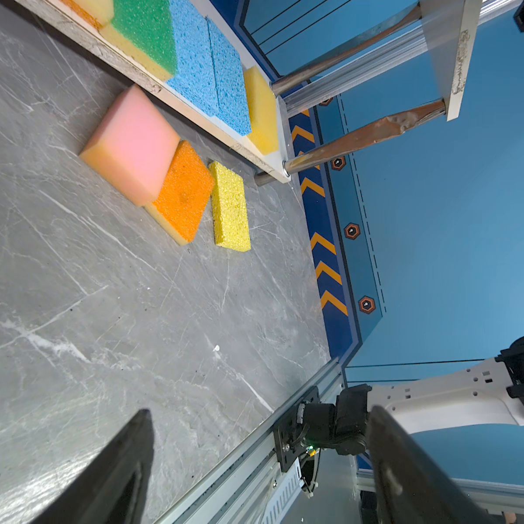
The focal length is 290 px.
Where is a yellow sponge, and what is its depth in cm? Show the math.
Position in the image: (227, 197)
Edges: (225, 166), (233, 249)
Size in pixels = √((233 − 225)² + (249 − 166)²) = 83 px
True size ≈ 12.5 cm
Depth = focal length × true size ÷ size in pixels = 290 × 12.5 ÷ 83 = 43.7 cm
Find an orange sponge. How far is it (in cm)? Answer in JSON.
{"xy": [177, 208], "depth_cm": 34.6}
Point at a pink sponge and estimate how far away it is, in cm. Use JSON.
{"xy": [131, 148], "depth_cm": 29.0}
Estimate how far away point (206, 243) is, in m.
0.412
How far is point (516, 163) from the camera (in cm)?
66.7
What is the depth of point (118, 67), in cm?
26.5
